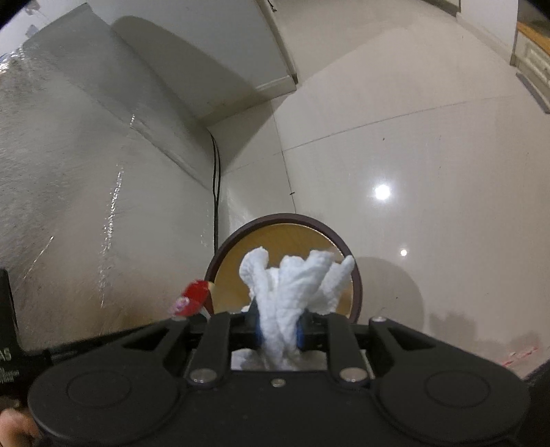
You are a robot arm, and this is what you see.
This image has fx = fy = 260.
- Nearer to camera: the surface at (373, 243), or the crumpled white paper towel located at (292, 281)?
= crumpled white paper towel located at (292, 281)
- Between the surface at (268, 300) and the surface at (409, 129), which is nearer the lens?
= surface at (268, 300)
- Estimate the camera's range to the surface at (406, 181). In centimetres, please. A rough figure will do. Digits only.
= 61
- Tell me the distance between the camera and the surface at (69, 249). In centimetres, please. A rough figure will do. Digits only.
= 29
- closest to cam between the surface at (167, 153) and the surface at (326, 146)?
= surface at (167, 153)
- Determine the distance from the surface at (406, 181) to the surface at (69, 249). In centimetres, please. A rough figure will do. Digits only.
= 74
